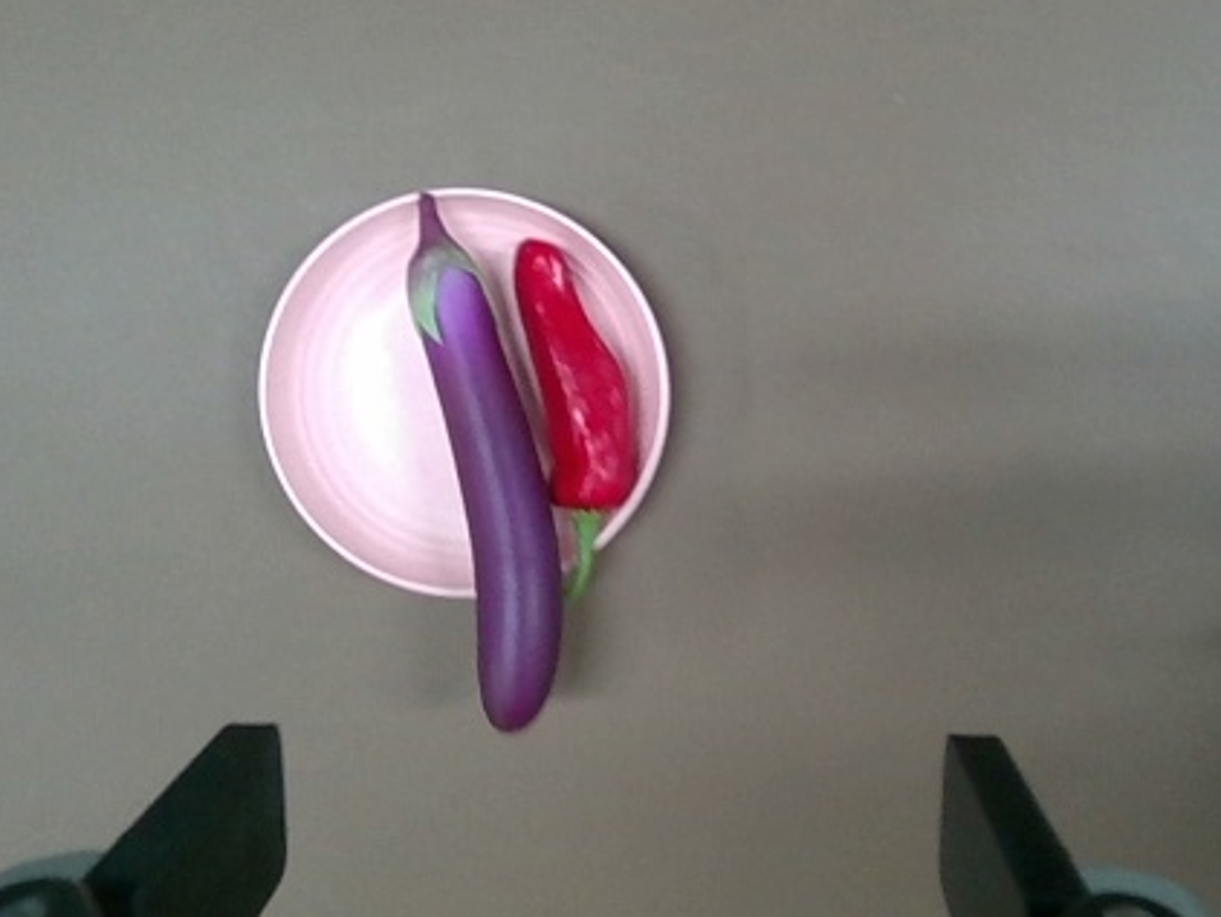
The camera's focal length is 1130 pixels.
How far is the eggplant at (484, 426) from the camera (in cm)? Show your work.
True size: about 22.6 cm
Endpoints: (450, 236), (537, 715)
Size in the image = sqrt((537 - 450)^2 + (715 - 236)^2) = 487 px
Distance from the camera = focal length * true size / size in the image = 1130 * 22.6 / 487 = 52.4 cm
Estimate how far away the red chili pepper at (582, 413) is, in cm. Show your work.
True size: about 3.8 cm
Endpoints: (549, 419), (629, 405)
Size in the image = sqrt((629 - 549)^2 + (419 - 405)^2) = 81 px
Distance from the camera = focal length * true size / size in the image = 1130 * 3.8 / 81 = 53.0 cm
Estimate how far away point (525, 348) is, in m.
0.562
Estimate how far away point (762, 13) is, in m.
0.563
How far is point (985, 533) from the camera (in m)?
0.577
